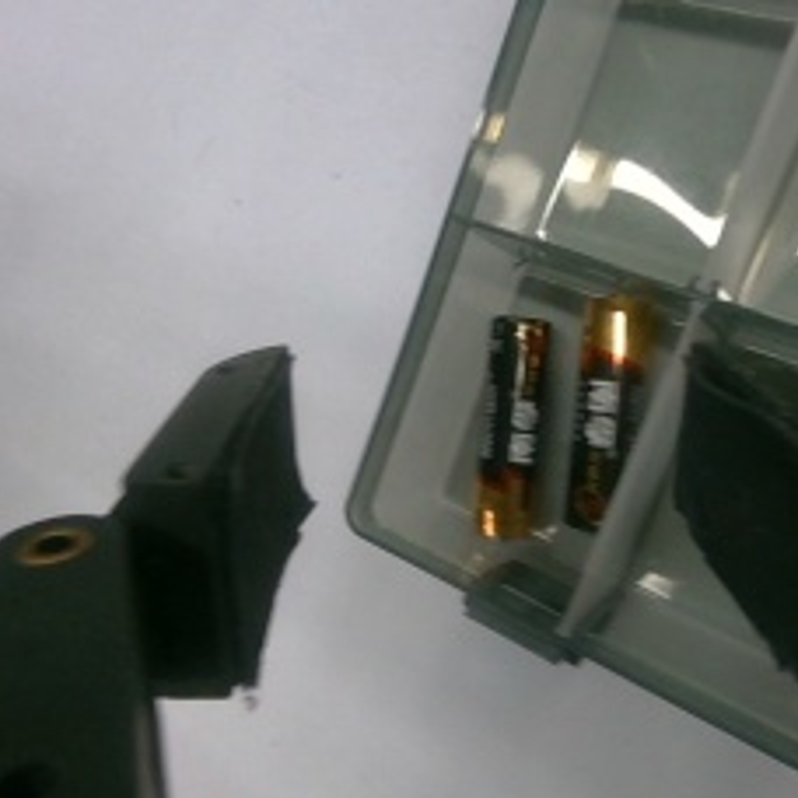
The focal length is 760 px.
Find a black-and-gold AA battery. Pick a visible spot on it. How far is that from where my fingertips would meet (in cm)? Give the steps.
Where the fingertips would meet: pixel (492, 464), depth ≈ 11.2 cm
Black-and-gold AA battery: pixel (519, 334), depth ≈ 16.2 cm
Forward = object depth − fingertip depth = 16.2 − 11.2 = 5.0 cm
Right of the fingertips ≈ 1.0 cm
Down from the fingertips ≈ -2.5 cm
Total distance = √(forward² + right² + down²) = √(5.0² + 1.0² + (-2.5)²) = 5.7 cm
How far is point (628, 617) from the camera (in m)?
0.168
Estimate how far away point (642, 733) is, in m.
0.167
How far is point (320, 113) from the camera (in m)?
0.205
